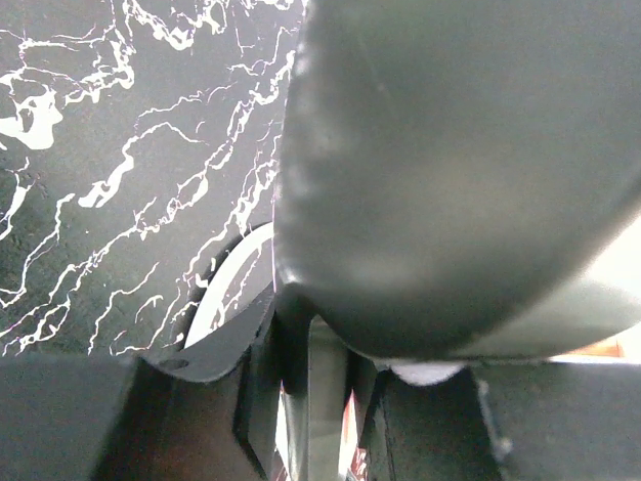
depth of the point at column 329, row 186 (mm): 79
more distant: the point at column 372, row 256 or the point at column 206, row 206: point at column 206, row 206
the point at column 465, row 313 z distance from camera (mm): 62
